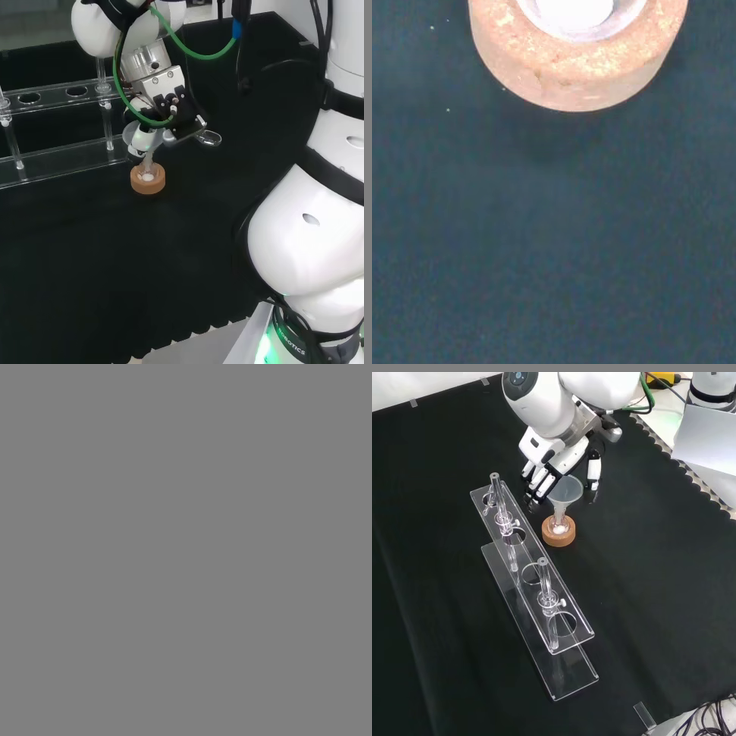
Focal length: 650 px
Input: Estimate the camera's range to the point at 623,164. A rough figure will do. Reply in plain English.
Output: In camera coordinates, the point at 623,164 has a depth of 242 mm.
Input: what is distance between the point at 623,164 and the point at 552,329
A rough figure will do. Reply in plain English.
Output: The Euclidean distance from the point at 623,164 to the point at 552,329 measures 65 mm.
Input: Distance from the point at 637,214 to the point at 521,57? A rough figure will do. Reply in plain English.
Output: Measured point to point, the point at 521,57 and the point at 637,214 are 70 mm apart.
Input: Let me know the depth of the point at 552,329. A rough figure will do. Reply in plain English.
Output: Measured from the camera, the point at 552,329 is 222 mm away.
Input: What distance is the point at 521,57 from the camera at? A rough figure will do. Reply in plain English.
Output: Relative to the camera, the point at 521,57 sits at a depth of 219 mm.
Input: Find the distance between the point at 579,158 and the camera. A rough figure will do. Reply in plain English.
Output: By my estimate, the point at 579,158 is 241 mm from the camera.
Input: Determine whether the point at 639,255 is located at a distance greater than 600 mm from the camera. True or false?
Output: false
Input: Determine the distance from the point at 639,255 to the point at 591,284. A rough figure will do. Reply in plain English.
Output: A straight line from the point at 639,255 to the point at 591,284 would be 20 mm long.
